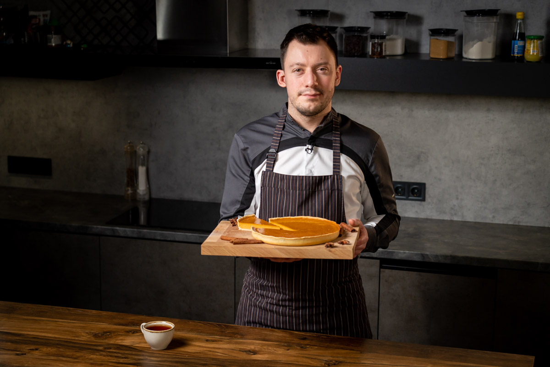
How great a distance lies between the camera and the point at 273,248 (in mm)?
1479

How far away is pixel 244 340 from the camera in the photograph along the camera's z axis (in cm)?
159

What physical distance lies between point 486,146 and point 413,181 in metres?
0.41

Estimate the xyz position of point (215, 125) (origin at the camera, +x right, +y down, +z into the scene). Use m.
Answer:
(-0.34, -0.33, 3.28)

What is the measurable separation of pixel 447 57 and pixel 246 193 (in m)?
1.36

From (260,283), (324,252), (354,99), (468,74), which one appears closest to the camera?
(324,252)

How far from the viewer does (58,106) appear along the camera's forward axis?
11.4 ft

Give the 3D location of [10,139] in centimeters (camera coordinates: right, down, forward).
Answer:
(-166, -27, 359)

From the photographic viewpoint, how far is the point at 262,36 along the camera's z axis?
311 cm

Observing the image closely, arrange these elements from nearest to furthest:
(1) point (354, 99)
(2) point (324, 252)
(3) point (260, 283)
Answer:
(2) point (324, 252), (3) point (260, 283), (1) point (354, 99)

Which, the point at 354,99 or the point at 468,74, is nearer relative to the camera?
the point at 468,74

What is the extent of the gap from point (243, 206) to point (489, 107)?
5.41 ft

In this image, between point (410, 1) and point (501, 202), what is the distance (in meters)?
1.14

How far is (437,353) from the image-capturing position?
1.54m

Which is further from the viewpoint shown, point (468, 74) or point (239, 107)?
point (239, 107)

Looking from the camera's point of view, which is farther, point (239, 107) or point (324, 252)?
point (239, 107)

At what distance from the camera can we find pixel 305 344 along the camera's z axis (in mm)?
1569

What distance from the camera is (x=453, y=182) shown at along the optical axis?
3.04 metres

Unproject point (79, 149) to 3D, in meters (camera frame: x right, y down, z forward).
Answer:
(-1.19, -0.21, 3.51)

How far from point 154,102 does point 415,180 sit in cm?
155

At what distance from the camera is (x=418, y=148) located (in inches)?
120

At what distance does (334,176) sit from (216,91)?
160 cm

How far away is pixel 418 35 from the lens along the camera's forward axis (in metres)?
2.91
